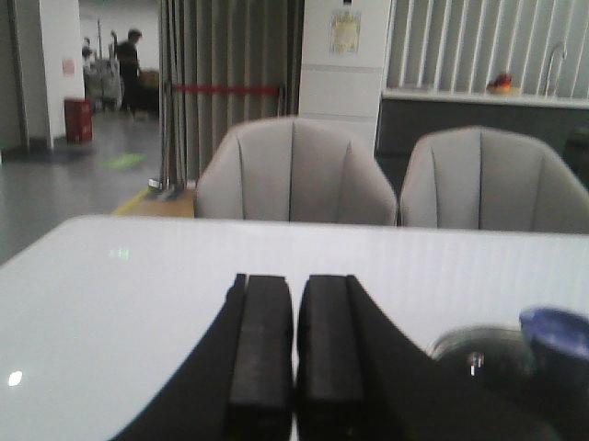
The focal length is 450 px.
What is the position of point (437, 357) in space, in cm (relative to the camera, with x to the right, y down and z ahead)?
(11.0, 12.2, 35.1)

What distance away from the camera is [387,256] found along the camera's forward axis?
29.39 inches

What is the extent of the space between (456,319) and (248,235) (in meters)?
0.380

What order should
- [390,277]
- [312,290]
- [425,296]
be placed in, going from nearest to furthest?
[312,290]
[425,296]
[390,277]

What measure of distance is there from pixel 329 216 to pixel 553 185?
0.555 meters

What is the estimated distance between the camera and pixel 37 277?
59.8cm

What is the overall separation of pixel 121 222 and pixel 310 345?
2.544 ft

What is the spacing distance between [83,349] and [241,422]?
46.8 cm

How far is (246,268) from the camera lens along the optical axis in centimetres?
67.6

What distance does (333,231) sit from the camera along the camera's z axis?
851 mm

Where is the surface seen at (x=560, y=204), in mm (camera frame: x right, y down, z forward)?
(643, 10, 1102)

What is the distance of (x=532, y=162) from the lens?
1.153 meters

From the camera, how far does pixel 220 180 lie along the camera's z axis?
3.468ft

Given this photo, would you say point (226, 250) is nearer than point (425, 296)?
No

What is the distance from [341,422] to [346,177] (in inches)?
41.61

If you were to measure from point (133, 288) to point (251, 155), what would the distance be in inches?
22.88

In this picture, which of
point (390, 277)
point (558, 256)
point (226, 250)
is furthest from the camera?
point (558, 256)

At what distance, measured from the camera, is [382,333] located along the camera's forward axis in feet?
0.288

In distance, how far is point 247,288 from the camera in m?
0.105

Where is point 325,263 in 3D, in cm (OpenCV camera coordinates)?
(4.7, 10.0, 71.0)

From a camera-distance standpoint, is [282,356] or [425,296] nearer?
[282,356]

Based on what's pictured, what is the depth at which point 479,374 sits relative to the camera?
37.6 cm

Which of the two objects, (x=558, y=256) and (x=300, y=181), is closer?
(x=558, y=256)
